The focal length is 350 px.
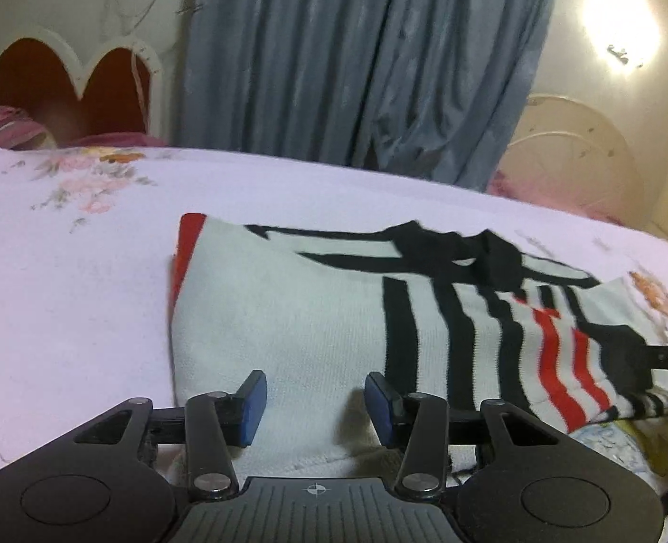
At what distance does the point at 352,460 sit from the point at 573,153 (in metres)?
1.994

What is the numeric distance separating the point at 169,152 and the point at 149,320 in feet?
0.942

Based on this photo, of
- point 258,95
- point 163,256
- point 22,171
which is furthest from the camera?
point 258,95

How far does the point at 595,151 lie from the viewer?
4.921 feet

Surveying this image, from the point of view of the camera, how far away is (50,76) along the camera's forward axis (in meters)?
0.946

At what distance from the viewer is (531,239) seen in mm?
401

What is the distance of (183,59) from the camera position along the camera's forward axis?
1105 millimetres

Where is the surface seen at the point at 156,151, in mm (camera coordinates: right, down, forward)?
(-214, -151, 385)

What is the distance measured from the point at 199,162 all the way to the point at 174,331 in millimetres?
266

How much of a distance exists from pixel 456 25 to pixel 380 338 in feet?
4.726

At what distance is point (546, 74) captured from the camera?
4.203 feet

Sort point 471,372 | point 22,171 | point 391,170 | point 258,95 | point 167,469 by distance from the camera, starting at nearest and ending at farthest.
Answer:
1. point 167,469
2. point 471,372
3. point 22,171
4. point 258,95
5. point 391,170

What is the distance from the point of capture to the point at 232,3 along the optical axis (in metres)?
0.998

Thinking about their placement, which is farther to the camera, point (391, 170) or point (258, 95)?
point (391, 170)

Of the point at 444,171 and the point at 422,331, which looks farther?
the point at 444,171

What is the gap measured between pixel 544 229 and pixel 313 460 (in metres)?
0.466

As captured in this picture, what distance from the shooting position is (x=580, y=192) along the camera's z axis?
163.2 cm

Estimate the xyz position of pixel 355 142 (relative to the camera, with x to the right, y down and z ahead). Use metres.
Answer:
(0.091, -0.527, 1.403)

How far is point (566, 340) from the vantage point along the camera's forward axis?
0.228 meters

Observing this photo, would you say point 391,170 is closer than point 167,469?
No

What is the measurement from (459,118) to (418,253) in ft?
3.871

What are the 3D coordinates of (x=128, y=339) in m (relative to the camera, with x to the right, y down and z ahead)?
(-0.110, 0.035, 0.168)

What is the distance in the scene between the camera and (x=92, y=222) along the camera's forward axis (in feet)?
0.796
